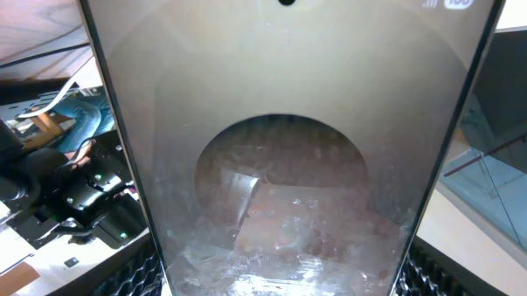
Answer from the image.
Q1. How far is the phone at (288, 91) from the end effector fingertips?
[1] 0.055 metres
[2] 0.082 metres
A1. 1

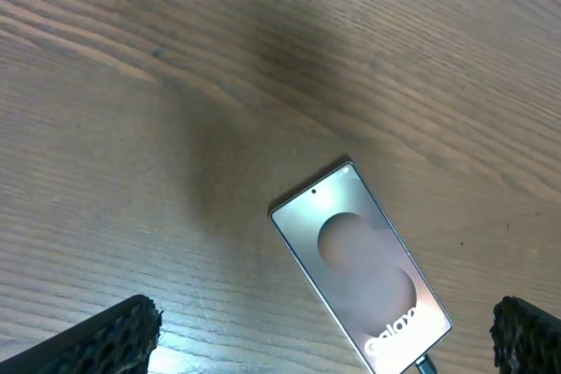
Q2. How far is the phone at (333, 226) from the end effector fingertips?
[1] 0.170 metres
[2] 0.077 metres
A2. 1

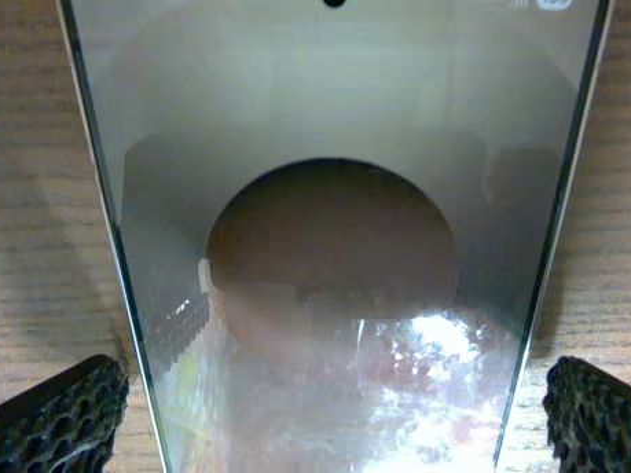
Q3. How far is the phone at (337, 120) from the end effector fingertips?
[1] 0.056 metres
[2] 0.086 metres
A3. 1

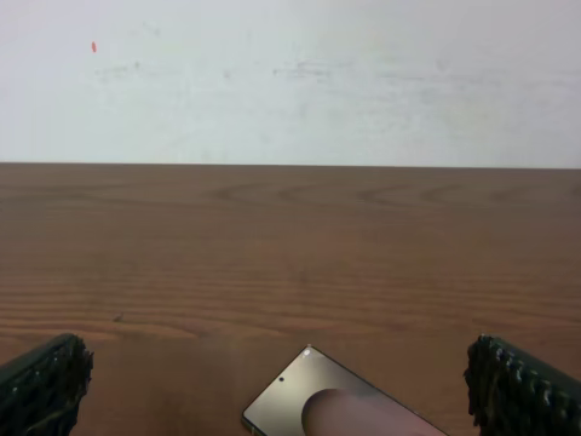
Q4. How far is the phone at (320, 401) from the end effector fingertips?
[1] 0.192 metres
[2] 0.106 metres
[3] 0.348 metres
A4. 1

